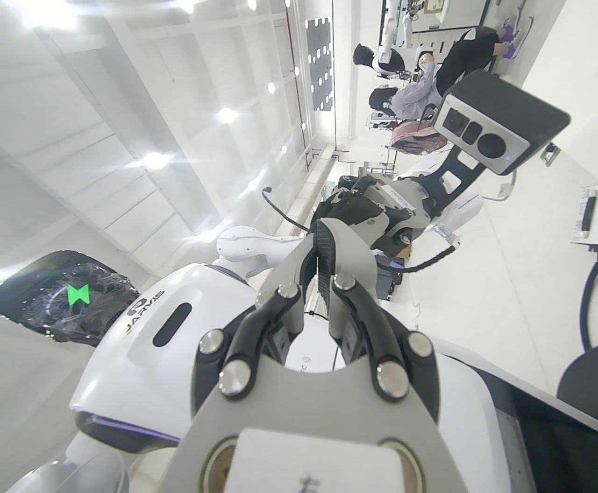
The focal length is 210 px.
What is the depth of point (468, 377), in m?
0.270
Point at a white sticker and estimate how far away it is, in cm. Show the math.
Location: (387, 189)
Edge pixels: (384, 185), (411, 210)
Size in the image = √((411 - 384)² + (210 - 185)²) = 37 px
Physical size ≈ 3.5 cm
Distance from the camera = focal length × physical size / size in the image = 210 × 3.5 / 37 = 19.9 cm
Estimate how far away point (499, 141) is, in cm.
13.2
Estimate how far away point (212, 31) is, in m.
3.653
